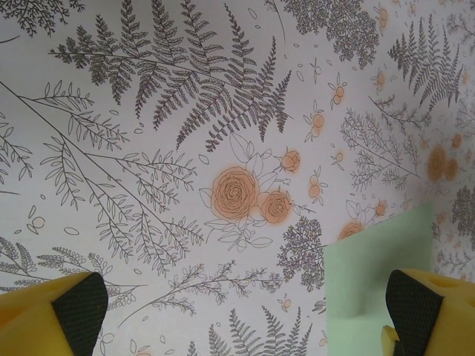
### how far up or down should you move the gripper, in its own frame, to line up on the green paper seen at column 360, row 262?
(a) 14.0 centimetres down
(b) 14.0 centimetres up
a

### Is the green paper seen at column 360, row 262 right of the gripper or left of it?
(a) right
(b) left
a

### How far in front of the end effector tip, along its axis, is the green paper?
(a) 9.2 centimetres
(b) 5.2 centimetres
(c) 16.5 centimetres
c

